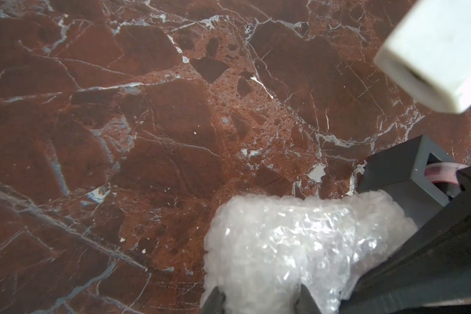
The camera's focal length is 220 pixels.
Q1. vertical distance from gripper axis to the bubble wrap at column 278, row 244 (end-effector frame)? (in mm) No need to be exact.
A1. up: 24 millimeters

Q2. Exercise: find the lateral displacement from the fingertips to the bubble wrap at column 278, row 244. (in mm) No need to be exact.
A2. right: 8 millimeters

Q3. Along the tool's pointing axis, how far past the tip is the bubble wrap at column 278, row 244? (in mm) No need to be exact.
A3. 5 millimeters

